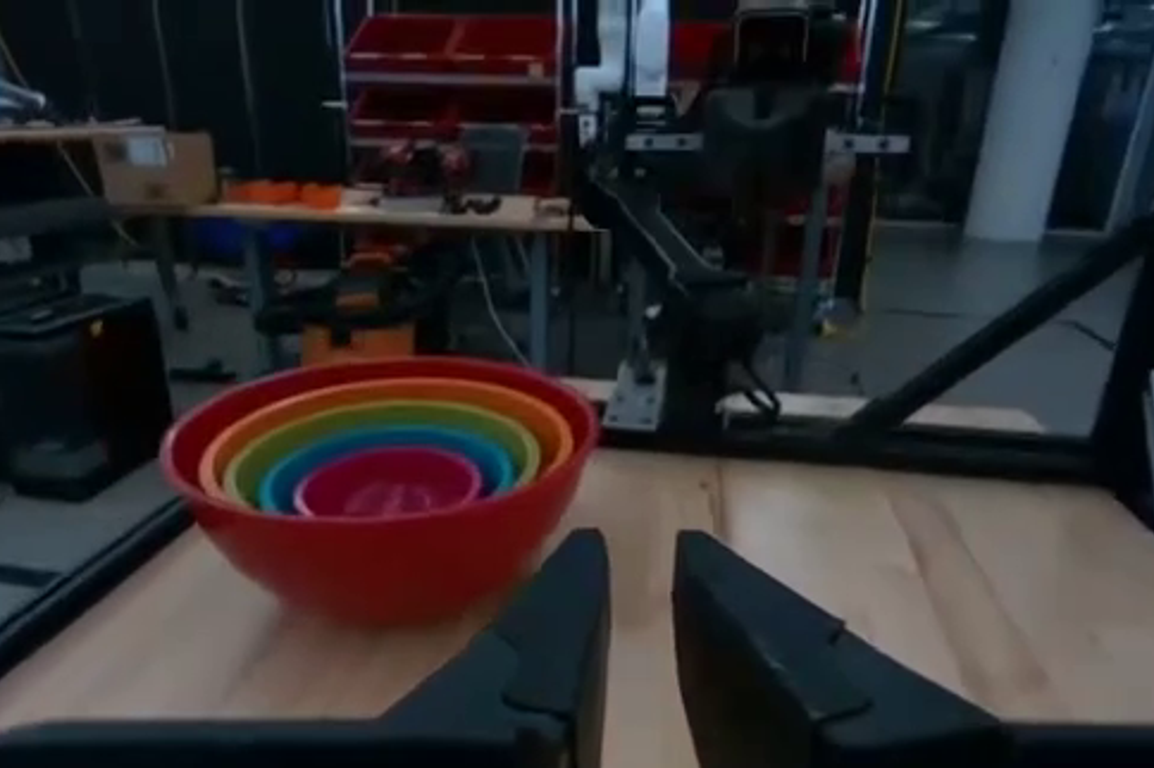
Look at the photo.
<question>Quick check: is the large red bowl @ (385, 573) more than 10 cm wide?</question>
<answer>Yep</answer>
<question>which way should the large red bowl @ (385, 573) move sideways to be horizontally centered in the image? one word please.</question>
<answer>Right</answer>
<question>To get the large red bowl @ (385, 573) onto the orange bowl @ (509, 401), is the required image direction down or up?</question>
<answer>Up</answer>
<question>Answer up or down. In the frame, which way is the large red bowl @ (385, 573) from the blue bowl @ (461, 442)?</question>
<answer>Down</answer>
